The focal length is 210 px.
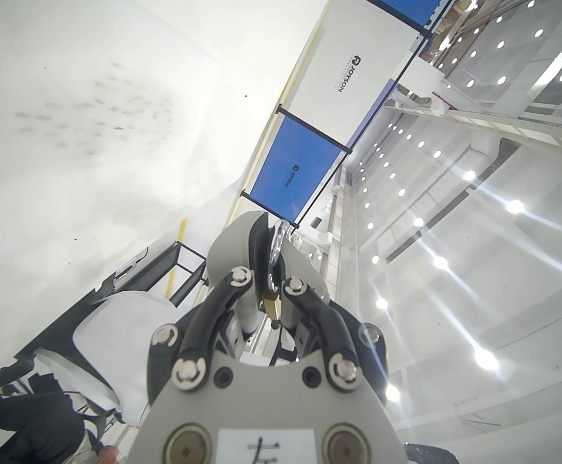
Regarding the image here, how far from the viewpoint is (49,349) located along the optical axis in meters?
0.42

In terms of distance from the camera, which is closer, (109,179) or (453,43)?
(109,179)

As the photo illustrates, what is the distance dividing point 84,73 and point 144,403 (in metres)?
0.52

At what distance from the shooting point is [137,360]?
1.296 feet

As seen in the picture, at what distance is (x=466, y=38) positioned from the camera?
23.167 ft

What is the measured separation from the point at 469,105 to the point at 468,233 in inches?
175.67

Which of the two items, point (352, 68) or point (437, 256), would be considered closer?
point (352, 68)

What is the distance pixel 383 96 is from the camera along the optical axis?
2.61 meters

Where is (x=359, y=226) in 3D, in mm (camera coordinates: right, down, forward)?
(4232, -378, 10275)

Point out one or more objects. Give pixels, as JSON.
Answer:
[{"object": "padlock", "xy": [271, 304]}]

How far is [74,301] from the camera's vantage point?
27.9 cm

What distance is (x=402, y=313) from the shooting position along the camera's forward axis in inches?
298.00

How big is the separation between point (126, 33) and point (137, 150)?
107 mm

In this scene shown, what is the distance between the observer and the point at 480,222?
6404 millimetres

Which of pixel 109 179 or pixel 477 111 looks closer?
pixel 109 179

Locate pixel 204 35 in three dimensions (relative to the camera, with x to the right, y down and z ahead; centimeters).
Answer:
(-7.1, -20.4, 20.4)

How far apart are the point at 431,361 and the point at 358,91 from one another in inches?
317.34

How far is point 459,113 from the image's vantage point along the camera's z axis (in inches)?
272.88
